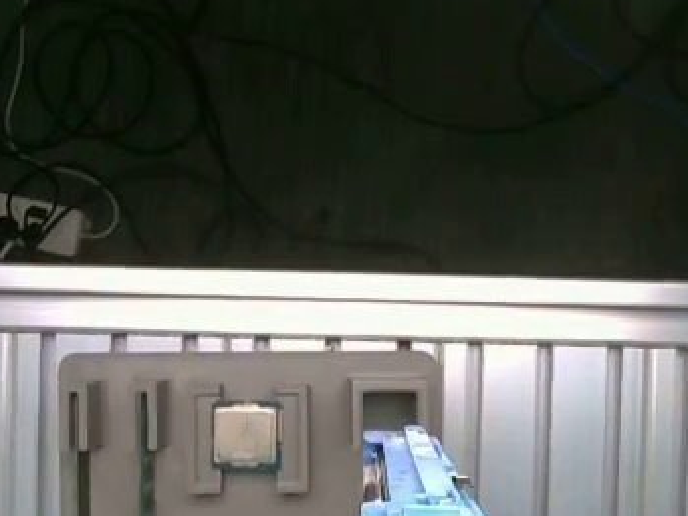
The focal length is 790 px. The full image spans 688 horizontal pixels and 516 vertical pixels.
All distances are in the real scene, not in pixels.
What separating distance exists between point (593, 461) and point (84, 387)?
279 mm

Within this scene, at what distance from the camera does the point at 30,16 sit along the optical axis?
4.225ft

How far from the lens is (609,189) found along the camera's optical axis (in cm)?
125.2

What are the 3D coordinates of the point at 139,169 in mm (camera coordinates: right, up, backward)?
(-320, 136, -1267)

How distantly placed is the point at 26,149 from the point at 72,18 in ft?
0.715

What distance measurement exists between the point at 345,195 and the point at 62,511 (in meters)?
0.882

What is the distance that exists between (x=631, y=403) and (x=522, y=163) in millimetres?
865

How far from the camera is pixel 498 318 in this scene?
43.5 centimetres

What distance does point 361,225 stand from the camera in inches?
49.29

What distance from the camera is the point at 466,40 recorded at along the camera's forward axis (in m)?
1.264

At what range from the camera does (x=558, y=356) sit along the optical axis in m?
0.432

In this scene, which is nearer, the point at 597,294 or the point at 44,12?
the point at 597,294

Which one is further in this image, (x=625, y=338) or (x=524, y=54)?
(x=524, y=54)

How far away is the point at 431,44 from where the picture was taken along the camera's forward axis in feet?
4.146

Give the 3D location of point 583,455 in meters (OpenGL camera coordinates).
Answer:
(0.135, -0.111, -0.428)

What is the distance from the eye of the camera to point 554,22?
1.263 meters

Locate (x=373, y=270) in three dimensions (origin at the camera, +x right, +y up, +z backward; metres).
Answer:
(0.049, -0.022, -1.250)

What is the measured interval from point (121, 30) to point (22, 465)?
38.75 inches

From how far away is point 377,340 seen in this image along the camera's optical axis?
1.426ft

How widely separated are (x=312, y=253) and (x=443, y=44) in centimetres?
38.8

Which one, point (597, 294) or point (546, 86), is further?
point (546, 86)
